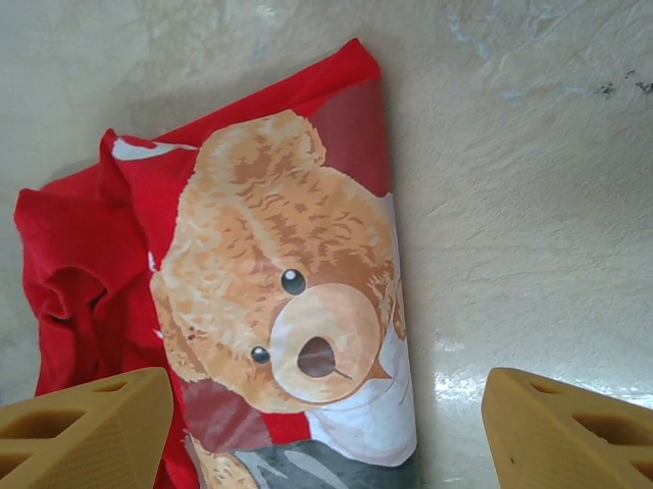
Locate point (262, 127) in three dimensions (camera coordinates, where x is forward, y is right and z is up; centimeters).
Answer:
(14.9, -2.3, 4.2)

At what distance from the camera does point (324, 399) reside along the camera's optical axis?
0.159 m

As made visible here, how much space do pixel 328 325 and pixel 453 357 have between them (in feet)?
0.176

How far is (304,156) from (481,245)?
0.071 meters

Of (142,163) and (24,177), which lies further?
(24,177)

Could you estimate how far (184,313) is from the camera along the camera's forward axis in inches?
6.73

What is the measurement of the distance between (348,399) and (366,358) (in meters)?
0.019

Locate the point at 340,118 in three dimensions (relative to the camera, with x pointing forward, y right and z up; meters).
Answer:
(0.140, 0.006, 0.043)

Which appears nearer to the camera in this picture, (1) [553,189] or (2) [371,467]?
(1) [553,189]

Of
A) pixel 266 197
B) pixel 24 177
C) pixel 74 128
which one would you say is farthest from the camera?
pixel 24 177

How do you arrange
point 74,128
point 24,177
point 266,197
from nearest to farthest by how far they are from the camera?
point 266,197, point 74,128, point 24,177

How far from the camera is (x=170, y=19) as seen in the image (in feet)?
0.665

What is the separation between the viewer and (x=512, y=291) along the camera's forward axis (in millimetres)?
142

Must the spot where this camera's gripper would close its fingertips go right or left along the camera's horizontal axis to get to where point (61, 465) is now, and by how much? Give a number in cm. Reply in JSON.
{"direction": "left", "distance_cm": 3.9}

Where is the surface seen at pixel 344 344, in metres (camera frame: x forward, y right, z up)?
(0.151, 0.008, -0.039)

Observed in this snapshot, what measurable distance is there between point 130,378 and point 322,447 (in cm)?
10.6

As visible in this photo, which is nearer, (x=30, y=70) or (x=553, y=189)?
(x=553, y=189)

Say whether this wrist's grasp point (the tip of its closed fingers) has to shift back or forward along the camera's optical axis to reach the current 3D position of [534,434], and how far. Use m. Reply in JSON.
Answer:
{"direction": "back", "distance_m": 0.021}

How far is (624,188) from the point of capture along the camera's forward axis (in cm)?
11.7

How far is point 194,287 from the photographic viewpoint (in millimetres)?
164

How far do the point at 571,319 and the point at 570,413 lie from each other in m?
0.075

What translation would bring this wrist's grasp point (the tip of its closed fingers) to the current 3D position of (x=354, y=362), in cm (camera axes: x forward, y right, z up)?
(5.9, 1.1, -1.2)

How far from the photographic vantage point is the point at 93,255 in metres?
0.206

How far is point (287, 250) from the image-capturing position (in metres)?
0.146

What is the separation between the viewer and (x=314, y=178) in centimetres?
14.3

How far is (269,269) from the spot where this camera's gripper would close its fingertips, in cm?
6.3
